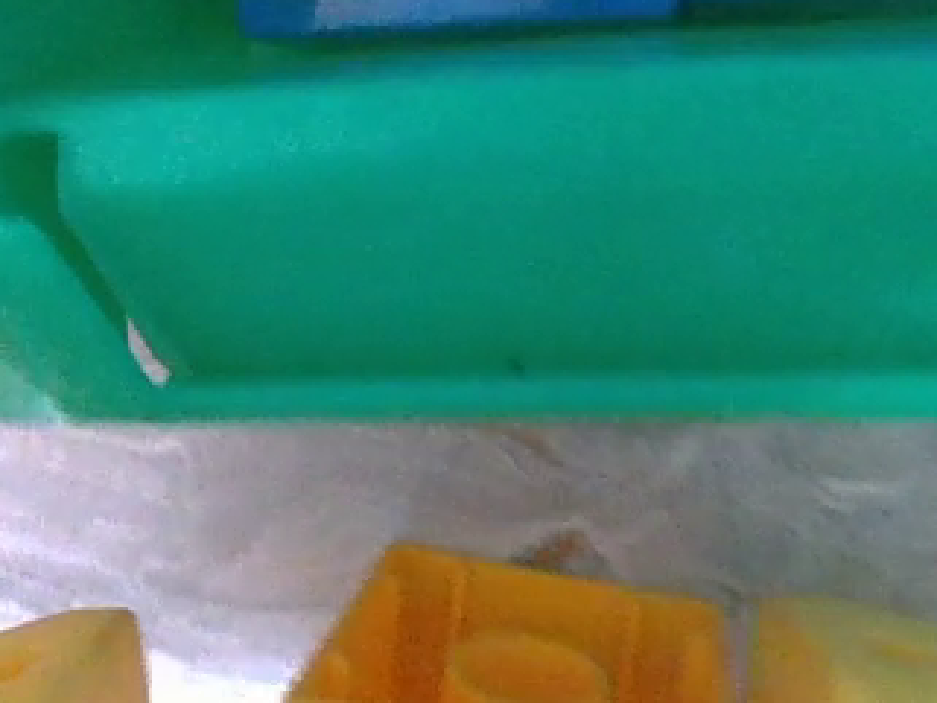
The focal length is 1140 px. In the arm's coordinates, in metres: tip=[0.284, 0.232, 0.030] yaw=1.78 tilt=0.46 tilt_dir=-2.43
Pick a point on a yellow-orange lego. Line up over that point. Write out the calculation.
Yellow-orange lego: at (509, 695)
Going straight down, the gripper lands at: (448, 657)
Error right in the picture ≈ 0.006 m
Error up in the picture ≈ 0.000 m
Picture right, in the arm's axes = (cos(yaw), sin(yaw)) = (cos(1.78), sin(1.78)) = (-0.208, 0.978)
Picture up, in the arm's axes = (-sin(yaw), cos(yaw)) = (-0.978, -0.208)
Move = error right × picture right + error up × picture up = 0.006 × (-0.208, 0.978) + 0.000 × (-0.978, -0.208) = (-0.001, 0.006) m
Goal = tip + move = (0.284, 0.232) + (-0.001, 0.006) = (0.283, 0.238) m
Distance to move = √((-0.001)² + 0.006²) = 0.006 m
Already lined up (within 0.02 m)? 0.006 < 0.02, so yes
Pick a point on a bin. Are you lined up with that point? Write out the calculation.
Bin: at (666, 258)
Going straight down, the gripper lands at: (448, 657)
Error right in the picture ≈ 0.019 m
Error up in the picture ≈ 0.035 m
Picture right, in the arm's axes = (cos(yaw), sin(yaw)) = (cos(1.78), sin(1.78)) = (-0.208, 0.978)
Picture up, in the arm's axes = (-sin(yaw), cos(yaw)) = (-0.978, -0.208)
Move = error right × picture right + error up × picture up = 0.019 × (-0.208, 0.978) + 0.035 × (-0.978, -0.208) = (-0.038, 0.011) m
Goal = tip + move = (0.284, 0.232) + (-0.038, 0.011) = (0.246, 0.243) m
Distance to move = √((-0.038)² + 0.011²) = 0.040 m
Lined up (within 0.02 m)? 0.040 ≥ 0.02, so no
